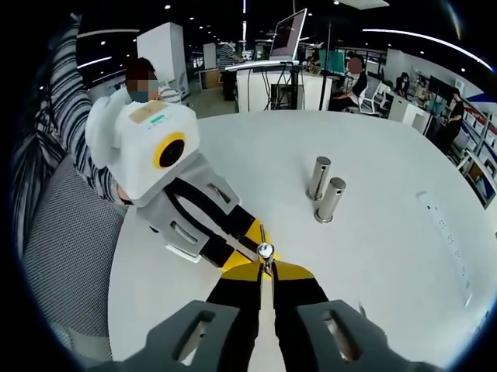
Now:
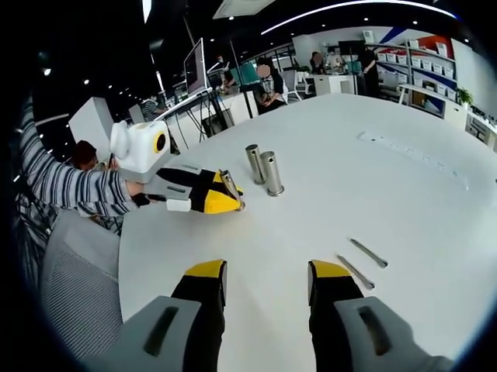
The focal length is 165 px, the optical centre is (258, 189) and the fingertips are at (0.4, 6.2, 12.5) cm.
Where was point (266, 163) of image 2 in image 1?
[333, 191]
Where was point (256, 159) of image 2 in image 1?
[322, 175]
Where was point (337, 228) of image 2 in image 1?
[355, 288]
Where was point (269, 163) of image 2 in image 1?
[335, 193]
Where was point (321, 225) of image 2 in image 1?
[345, 279]
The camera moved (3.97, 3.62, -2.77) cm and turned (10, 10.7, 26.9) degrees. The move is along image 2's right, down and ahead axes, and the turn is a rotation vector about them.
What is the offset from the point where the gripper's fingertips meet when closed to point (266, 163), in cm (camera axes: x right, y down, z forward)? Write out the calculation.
In image 1: (333, 191)
Lens distortion: too large to triangulate
Estimated depth ≈ 21.1 cm
Right of the camera = (x - centre x) · depth / focal length = (266 - 258) · 21.1 / 165 = 1.0 cm
Down from the camera = (y - centre y) · depth / focal length = (163 - 189) · 21.1 / 165 = -3.3 cm
From the fingertips = (right, down, depth) - fingertips = (1.0, -3.3, 21.1) - (0.4, 6.2, 12.5) = (0.6, -9.5, 8.6) cm
Between the fingers? no
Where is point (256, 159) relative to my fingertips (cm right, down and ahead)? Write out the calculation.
In image 1: (322, 175)
Lens distortion: too large to triangulate
Estimated depth ≈ 24.6 cm
Right of the camera = (x - centre x) · depth / focal length = (256 - 258) · 24.6 / 165 = -0.3 cm
Down from the camera = (y - centre y) · depth / focal length = (159 - 189) · 24.6 / 165 = -4.5 cm
From the fingertips = (right, down, depth) - fingertips = (-0.3, -4.5, 24.6) - (0.4, 6.2, 12.5) = (-0.7, -10.7, 12.1) cm
Between the fingers? no
